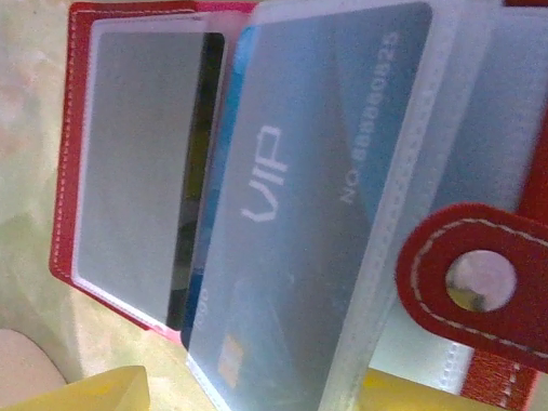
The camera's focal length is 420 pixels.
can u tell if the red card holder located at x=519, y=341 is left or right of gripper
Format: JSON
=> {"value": "right"}
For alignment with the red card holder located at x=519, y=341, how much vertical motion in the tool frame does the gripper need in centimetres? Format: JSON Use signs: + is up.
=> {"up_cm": 3.0}
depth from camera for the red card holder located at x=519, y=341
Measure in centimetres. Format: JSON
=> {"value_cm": 6.1}
